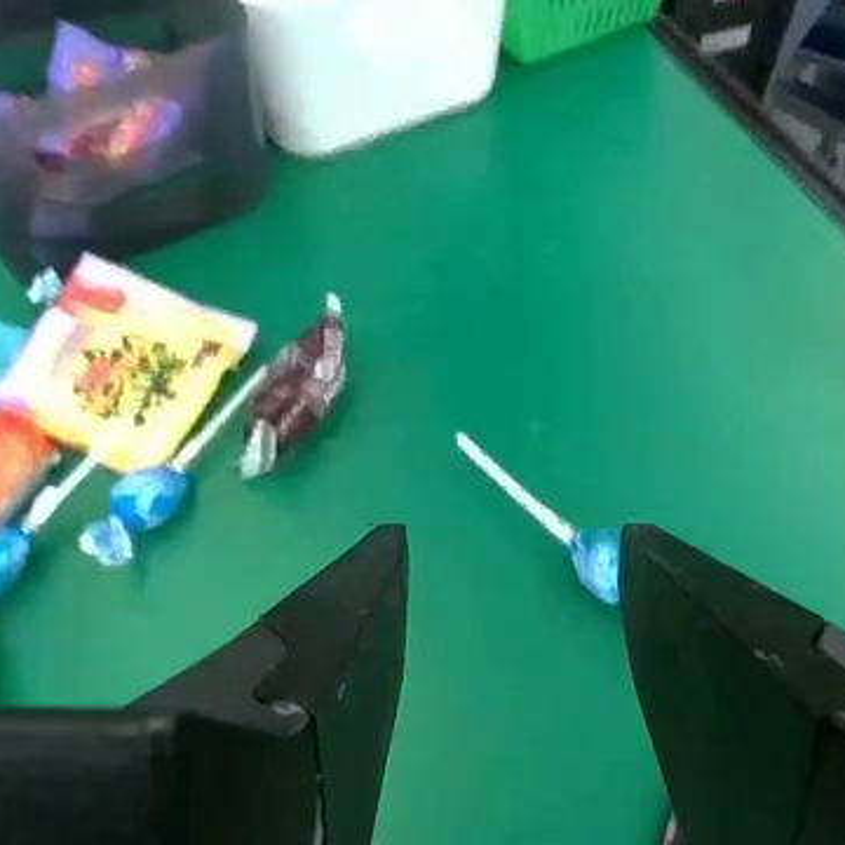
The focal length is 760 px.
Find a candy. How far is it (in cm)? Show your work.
Position in the image: (299, 395)
Edge pixels: (241, 466), (343, 329)
Span in pixels = √((343 - 241)² + (466 - 329)²) = 171 px
Actual span ≈ 6.3 cm
Depth = focal length × actual span / span in pixels = 760 × 6.3 / 171 = 28.0 cm
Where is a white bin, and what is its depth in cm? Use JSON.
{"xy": [372, 66], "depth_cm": 34.6}
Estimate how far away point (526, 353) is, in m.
0.29
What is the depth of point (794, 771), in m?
0.06
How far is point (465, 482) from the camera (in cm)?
26.2
